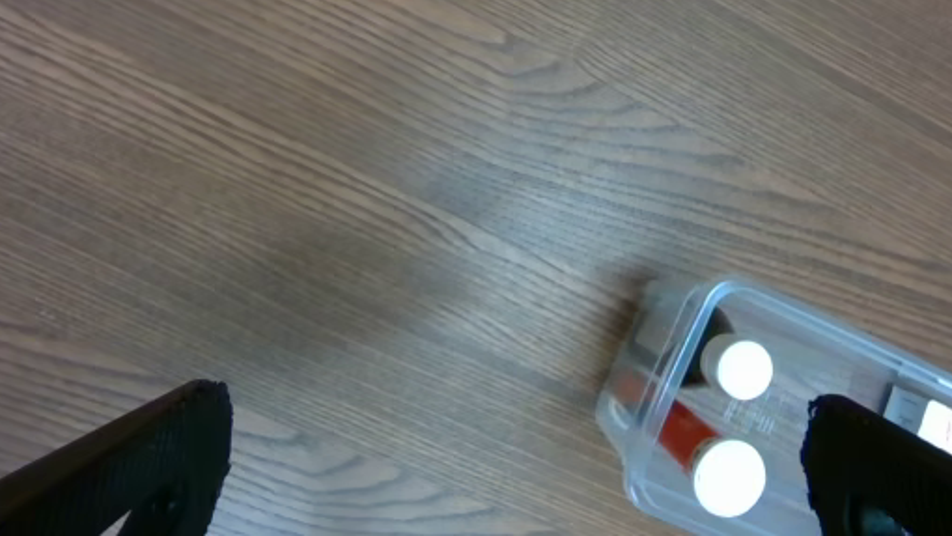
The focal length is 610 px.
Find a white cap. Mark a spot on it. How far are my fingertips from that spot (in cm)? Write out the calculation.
Where the fingertips would meet: at (511, 416), depth ≈ 9.5 cm
White cap: at (727, 469), depth ≈ 27.3 cm
Forward = object depth - fingertip depth = 27.3 - 9.5 = 17.8 cm
Right of the fingertips ≈ 9.6 cm
Down from the fingertips ≈ 8.7 cm
Straight-line distance = sqrt(forward^2 + right^2 + down^2) = sqrt(17.8^2 + 9.6^2 + 8.7^2) = 22.0 cm
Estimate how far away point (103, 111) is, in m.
0.35
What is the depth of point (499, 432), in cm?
39.4
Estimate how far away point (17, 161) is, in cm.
34.6
